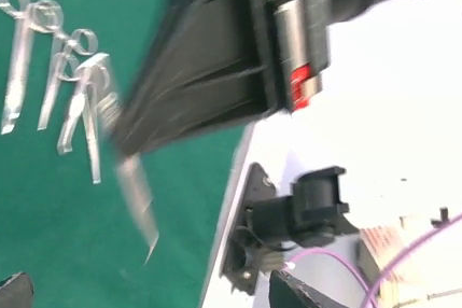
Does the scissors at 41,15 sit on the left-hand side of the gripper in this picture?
yes

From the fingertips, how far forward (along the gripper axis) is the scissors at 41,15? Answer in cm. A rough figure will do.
30 centimetres

